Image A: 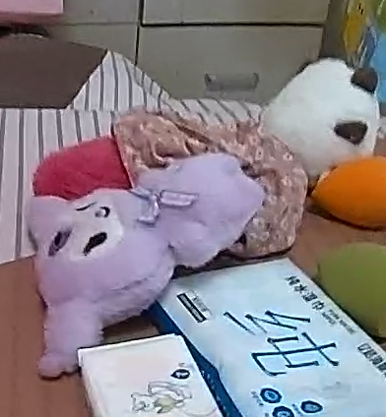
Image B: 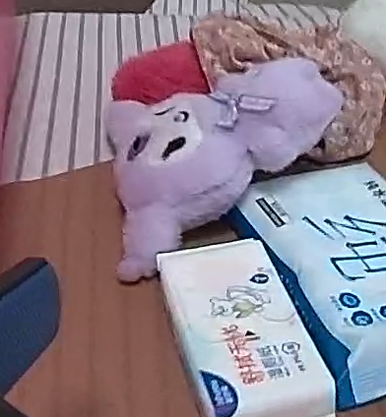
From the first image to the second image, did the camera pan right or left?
left

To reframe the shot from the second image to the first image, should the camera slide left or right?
right

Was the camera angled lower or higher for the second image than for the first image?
lower

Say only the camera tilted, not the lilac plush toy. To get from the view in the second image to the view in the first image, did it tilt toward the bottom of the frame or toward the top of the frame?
toward the top of the frame

